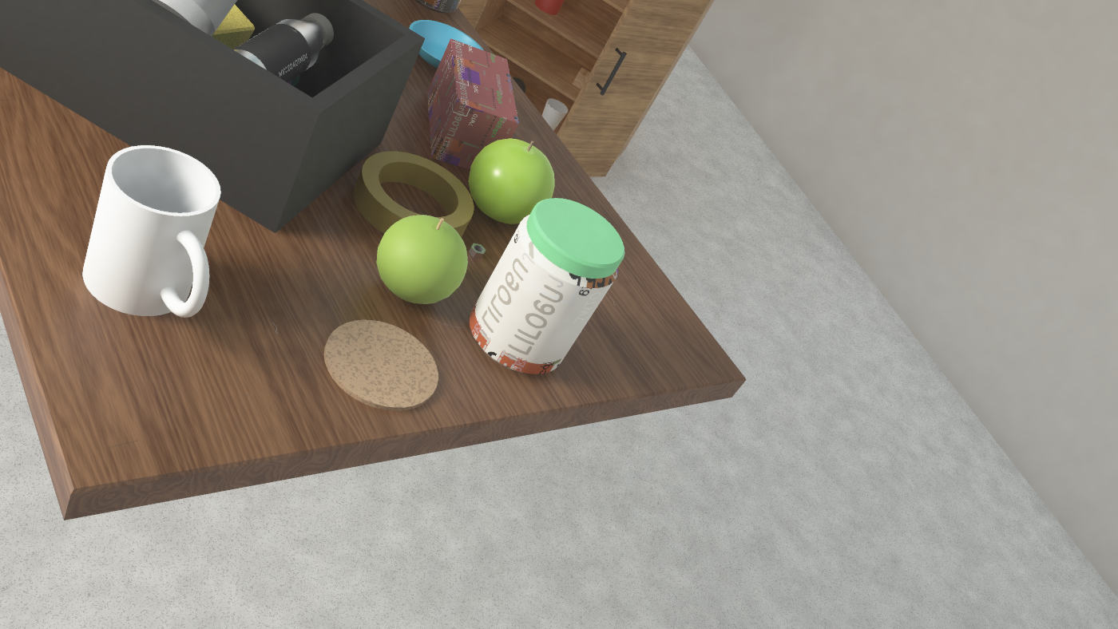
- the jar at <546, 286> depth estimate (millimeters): 775
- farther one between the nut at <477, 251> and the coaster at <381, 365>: nut
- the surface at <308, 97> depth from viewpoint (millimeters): 765
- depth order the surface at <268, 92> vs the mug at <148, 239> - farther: surface at <268, 92>
